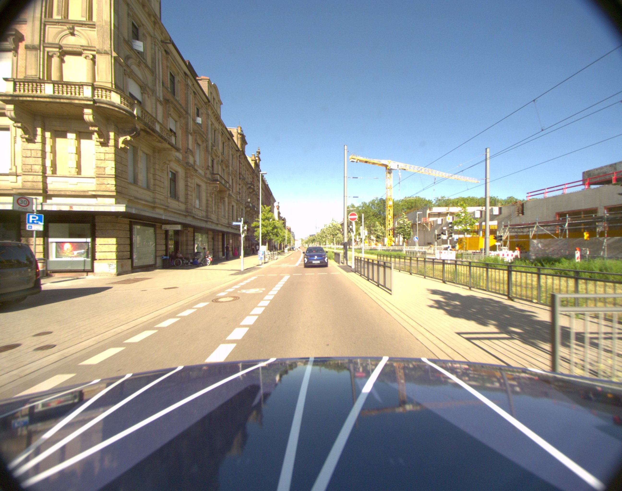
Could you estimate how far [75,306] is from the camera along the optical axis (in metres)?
6.46

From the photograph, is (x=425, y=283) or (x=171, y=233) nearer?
(x=425, y=283)

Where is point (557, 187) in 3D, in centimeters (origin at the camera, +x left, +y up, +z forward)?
(-2917, 723, 2597)

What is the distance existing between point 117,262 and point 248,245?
28.9 metres

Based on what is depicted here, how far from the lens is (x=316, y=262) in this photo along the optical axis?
54.2 feet

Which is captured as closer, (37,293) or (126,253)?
(37,293)

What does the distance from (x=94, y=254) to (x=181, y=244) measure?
23.4ft

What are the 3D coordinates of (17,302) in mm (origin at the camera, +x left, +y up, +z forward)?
(7577, -1407, 5611)

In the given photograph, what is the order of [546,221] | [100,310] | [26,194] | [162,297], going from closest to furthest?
[100,310] → [162,297] → [26,194] → [546,221]

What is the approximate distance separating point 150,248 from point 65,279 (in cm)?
395

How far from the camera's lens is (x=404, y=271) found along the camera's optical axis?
567 inches

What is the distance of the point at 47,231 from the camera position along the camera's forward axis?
10.7 meters

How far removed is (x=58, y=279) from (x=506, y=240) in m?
42.0

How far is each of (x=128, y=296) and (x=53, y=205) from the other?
7.93 metres

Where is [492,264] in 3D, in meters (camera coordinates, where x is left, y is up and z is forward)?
(-12.66, -1.14, 15.34)

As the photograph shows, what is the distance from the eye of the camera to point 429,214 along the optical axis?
54024 millimetres

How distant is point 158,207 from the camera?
14.3 m

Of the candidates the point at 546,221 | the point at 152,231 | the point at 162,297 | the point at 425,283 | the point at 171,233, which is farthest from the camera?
the point at 546,221

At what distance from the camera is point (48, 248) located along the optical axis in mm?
10763

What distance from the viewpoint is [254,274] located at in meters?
13.9

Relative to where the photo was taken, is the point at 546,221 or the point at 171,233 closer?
the point at 171,233

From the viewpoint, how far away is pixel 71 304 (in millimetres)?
6756

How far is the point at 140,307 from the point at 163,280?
5206 mm
